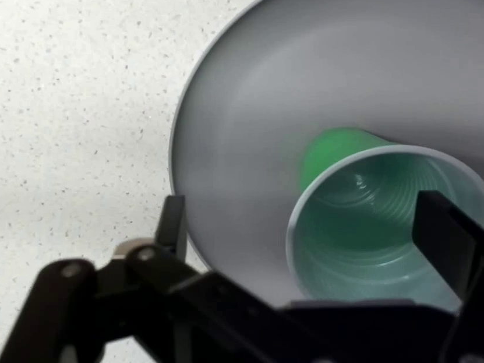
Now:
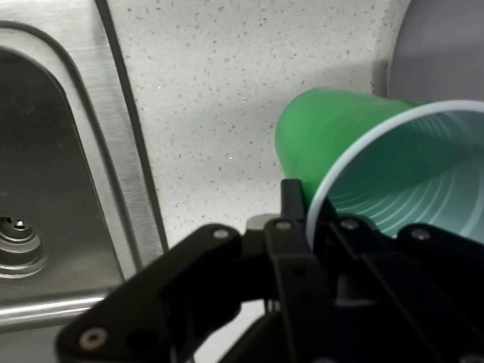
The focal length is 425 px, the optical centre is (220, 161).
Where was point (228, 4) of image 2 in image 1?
[23, 58]
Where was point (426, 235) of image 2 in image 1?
on the gripper
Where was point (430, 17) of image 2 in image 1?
[220, 113]
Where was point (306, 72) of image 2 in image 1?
[99, 142]
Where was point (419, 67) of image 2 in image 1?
[212, 163]
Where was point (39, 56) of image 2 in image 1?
out of view
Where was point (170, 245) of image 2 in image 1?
out of view
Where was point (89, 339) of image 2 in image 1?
on the gripper
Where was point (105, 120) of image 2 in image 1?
out of view
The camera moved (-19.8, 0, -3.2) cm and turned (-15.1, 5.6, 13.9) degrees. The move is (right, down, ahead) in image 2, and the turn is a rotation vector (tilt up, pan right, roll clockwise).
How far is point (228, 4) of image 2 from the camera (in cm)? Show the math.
Match in image 1: (23, 58)
Lens distortion: small
Corrected for the turn = (23, 58) rotated by (15.1, -5.6, -13.9) degrees = (-89, -14)
Disparity in x = -89 - 228 = -317 px
Pixels from centre = -89 - 220 = -309 px
Depth = (focal length * move right - pixels from centre * move ahead) / disparity = (425 * (-19.8) - (-309) * (-3.2)) / (-317) = (-8415 - 988.8) / (-317) = -9403.8 / (-317) = 29.7 cm
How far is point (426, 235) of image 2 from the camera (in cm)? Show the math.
Match in image 1: it moves with the camera, so can't triangulate
Depth by eye ~ 12.1 cm
